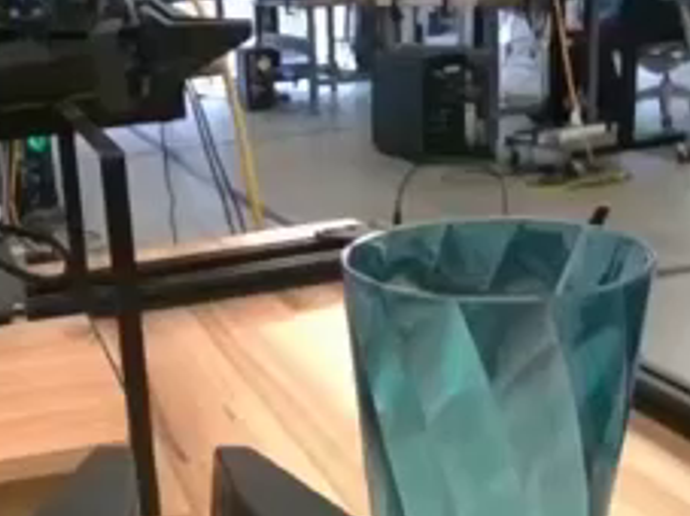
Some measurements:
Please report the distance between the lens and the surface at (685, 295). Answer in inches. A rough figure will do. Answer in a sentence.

From the lens, the surface at (685, 295) is about 136 in away.

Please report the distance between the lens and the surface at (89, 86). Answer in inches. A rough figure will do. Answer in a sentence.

From the lens, the surface at (89, 86) is about 24 in away.

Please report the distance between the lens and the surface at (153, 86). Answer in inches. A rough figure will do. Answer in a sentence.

From the lens, the surface at (153, 86) is about 25 in away.

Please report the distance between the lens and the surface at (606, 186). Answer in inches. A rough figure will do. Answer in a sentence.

From the lens, the surface at (606, 186) is about 185 in away.

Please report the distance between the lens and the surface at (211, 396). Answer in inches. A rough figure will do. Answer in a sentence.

From the lens, the surface at (211, 396) is about 24 in away.

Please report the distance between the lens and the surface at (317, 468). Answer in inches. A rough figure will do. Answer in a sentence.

From the lens, the surface at (317, 468) is about 20 in away.

